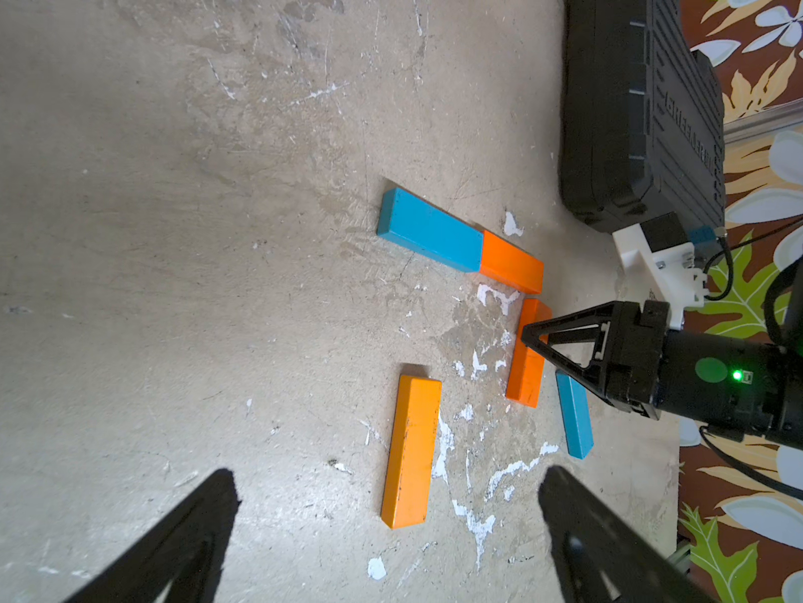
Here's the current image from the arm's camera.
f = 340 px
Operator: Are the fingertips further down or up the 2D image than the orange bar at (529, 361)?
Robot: down
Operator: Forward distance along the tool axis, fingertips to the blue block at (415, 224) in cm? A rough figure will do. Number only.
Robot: 16
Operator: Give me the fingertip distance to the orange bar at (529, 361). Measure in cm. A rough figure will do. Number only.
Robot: 24
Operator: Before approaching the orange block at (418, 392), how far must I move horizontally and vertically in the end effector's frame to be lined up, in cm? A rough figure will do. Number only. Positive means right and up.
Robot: 2, -7
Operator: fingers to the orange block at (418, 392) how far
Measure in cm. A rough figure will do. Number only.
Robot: 13
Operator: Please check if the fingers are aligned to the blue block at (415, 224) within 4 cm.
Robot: yes
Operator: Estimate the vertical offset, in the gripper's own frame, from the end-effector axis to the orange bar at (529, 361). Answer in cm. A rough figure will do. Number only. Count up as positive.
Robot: -10
